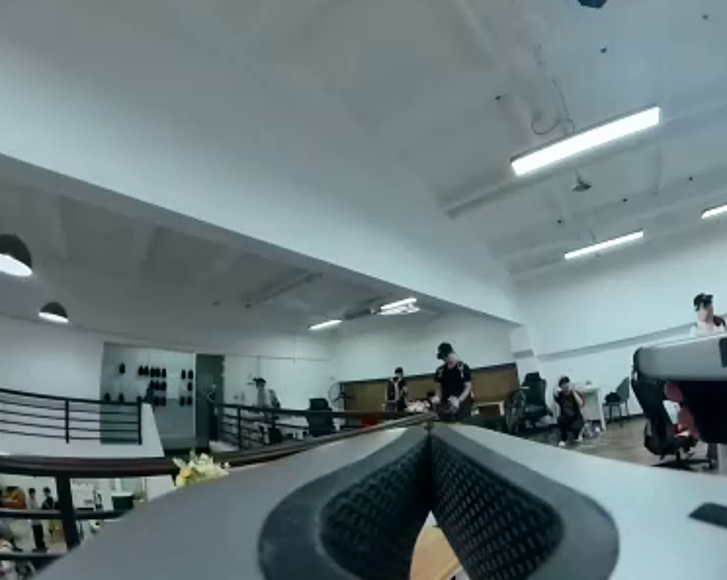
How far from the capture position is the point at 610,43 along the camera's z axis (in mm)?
1517

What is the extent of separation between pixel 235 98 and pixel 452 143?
2183 millimetres

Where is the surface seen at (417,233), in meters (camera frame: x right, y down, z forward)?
(0.588, -0.636, 3.200)

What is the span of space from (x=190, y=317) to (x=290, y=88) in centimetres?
549.6

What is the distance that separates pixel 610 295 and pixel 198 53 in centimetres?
668.4

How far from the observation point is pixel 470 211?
12.310ft

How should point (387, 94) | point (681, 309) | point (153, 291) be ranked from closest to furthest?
1. point (387, 94)
2. point (681, 309)
3. point (153, 291)

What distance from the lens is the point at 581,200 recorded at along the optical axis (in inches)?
138.27

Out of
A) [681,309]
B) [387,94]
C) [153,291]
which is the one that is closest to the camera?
[387,94]

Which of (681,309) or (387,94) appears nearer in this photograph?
(387,94)

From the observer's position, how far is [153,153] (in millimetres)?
1386

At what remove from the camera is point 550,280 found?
518.8 centimetres

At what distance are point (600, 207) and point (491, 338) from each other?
3.320 metres

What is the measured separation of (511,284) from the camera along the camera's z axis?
5.416m

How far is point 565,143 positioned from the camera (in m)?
1.768

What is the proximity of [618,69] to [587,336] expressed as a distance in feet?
15.220

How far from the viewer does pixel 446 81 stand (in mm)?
2231

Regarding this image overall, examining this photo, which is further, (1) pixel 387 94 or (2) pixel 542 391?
(2) pixel 542 391

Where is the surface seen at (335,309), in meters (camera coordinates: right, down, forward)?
(-0.664, 0.454, 6.910)

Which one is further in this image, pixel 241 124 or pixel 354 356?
pixel 354 356

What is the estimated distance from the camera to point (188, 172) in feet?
4.996

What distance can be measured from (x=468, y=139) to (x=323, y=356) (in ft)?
17.723

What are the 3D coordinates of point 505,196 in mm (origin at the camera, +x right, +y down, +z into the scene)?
(1778, -1215, 3367)
